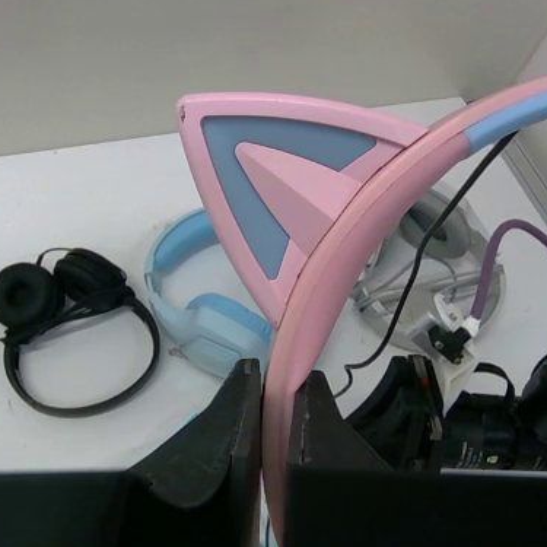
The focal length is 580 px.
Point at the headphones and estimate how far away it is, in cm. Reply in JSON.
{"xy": [29, 296], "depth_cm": 56.1}
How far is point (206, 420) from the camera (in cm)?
10.3
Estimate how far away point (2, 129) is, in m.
0.65
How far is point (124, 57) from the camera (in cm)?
63.0
